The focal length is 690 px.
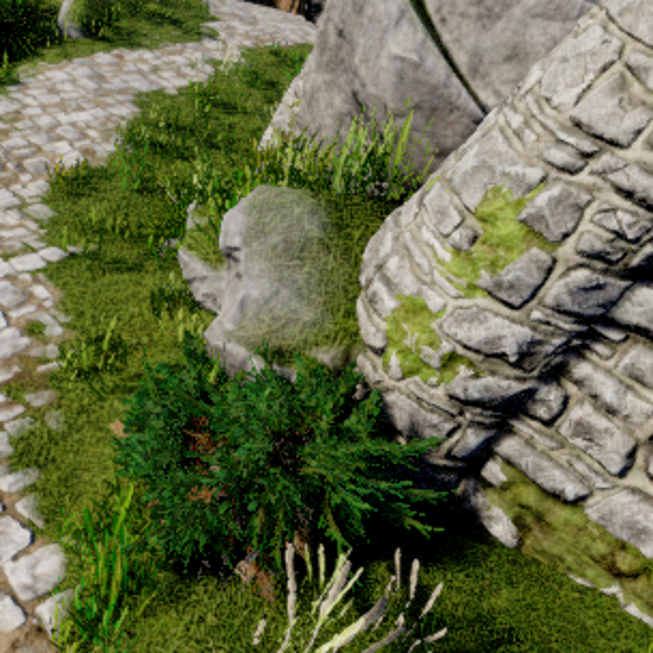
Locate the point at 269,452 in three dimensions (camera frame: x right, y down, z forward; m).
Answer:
(-0.38, 0.79, 4.35)

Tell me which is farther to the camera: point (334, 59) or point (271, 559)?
point (334, 59)

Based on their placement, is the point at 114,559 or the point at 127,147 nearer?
the point at 114,559

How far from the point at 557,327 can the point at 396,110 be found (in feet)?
8.90

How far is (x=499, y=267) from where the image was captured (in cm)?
483

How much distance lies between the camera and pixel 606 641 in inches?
197

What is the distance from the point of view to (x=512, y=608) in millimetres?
4911

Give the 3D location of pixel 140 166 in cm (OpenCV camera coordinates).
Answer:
(-258, -221, 915)

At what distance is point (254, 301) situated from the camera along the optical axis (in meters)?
5.38

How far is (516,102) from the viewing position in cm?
503

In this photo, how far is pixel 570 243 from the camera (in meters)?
4.63

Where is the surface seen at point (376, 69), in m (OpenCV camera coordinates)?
(0.40, -2.30, 6.34)

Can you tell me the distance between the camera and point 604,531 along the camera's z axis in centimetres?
527

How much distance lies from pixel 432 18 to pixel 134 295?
12.7 ft

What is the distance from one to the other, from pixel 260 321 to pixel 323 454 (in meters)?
1.36

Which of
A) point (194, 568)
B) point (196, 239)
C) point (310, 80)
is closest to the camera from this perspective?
point (194, 568)

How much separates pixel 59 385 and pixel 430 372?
3018 mm

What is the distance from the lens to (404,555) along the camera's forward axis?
16.2 feet

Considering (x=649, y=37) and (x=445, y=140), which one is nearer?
(x=649, y=37)

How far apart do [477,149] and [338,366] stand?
187 centimetres

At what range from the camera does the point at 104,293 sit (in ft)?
21.8

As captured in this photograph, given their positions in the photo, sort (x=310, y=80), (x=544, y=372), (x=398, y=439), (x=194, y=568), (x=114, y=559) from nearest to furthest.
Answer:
(x=114, y=559) < (x=194, y=568) < (x=544, y=372) < (x=398, y=439) < (x=310, y=80)

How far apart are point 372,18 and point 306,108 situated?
1930 millimetres
